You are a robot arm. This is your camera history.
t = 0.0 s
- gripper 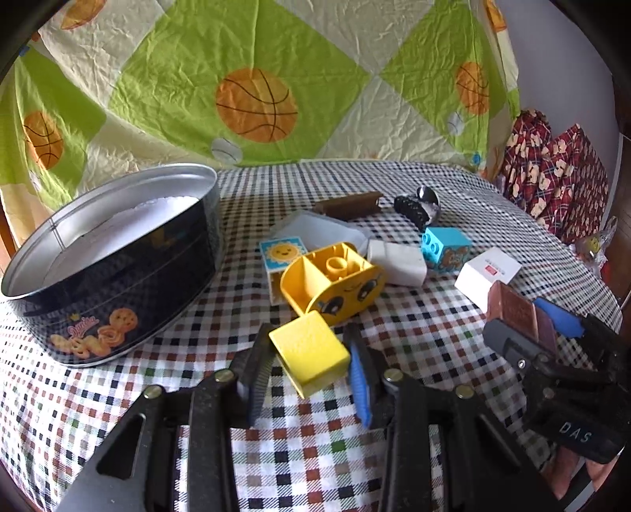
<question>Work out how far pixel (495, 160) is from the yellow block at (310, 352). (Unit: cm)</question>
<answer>It's about 86.3 cm.</answer>
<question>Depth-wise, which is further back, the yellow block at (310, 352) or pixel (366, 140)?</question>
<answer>Pixel (366, 140) is more distant.</answer>
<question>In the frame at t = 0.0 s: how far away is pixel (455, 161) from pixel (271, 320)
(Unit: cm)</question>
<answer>Straight line: 63.3 cm.</answer>
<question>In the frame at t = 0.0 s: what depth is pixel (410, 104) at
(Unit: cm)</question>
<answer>Depth: 41.6 cm.</answer>
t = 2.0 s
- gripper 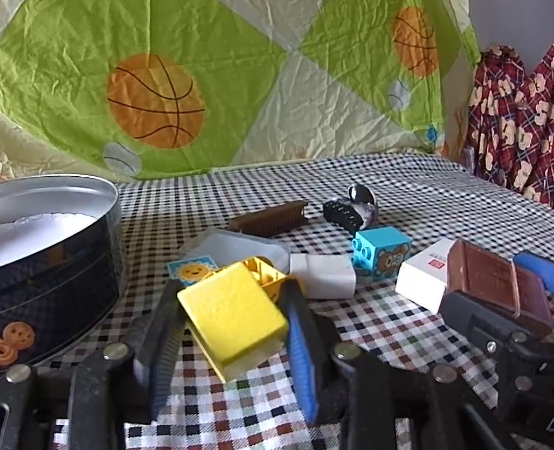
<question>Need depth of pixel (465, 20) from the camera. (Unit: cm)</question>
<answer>61.2 cm or so.</answer>
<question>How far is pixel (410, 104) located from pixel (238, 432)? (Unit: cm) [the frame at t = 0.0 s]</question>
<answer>roughly 61.8 cm</answer>
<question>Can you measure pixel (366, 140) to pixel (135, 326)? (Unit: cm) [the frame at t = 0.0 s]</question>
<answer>I get 53.4 cm.</answer>
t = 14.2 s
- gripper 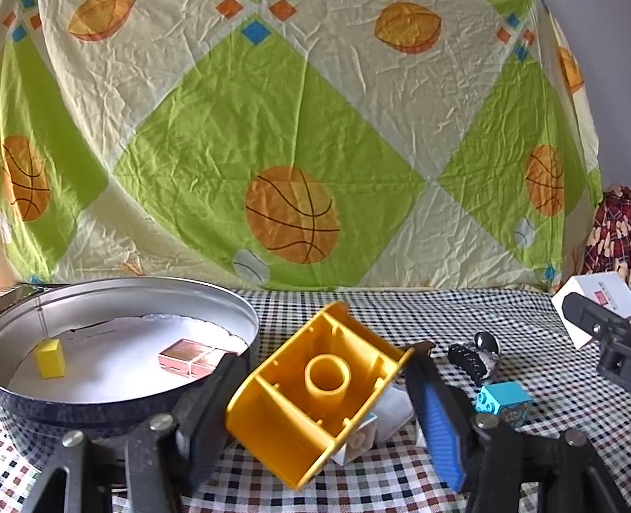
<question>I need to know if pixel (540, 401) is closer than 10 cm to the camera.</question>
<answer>no</answer>
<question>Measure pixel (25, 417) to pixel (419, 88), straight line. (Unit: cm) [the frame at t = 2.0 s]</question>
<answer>Estimated: 77.0 cm.</answer>
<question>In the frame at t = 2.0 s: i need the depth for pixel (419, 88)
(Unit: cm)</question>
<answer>I'd say 63.2 cm.</answer>
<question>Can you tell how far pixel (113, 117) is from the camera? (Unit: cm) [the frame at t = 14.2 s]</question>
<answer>It's 41.7 cm away.</answer>
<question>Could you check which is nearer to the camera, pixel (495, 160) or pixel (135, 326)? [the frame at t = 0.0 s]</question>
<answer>Pixel (135, 326) is closer.</answer>
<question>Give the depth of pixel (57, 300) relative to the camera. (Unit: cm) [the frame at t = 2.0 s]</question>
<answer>Depth: 15.6 cm.</answer>
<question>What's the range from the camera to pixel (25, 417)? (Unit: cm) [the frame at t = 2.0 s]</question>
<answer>It's about 4.4 cm away.</answer>
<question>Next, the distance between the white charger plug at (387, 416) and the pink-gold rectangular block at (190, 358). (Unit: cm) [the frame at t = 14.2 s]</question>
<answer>Around 17.9 cm.</answer>
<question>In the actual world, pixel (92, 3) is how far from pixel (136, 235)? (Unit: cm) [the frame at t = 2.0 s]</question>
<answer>I get 36.8 cm.</answer>
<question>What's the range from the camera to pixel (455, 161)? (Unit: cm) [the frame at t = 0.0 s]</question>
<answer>50.9 cm, roughly.</answer>
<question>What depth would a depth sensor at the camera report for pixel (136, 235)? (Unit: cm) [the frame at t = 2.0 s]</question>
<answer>Roughly 32.7 cm.</answer>
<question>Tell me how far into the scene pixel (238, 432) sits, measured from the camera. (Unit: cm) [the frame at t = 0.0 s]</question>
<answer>Approximately 9.6 cm.</answer>
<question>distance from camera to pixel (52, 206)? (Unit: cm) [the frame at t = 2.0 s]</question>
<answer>I'd estimate 32.9 cm.</answer>
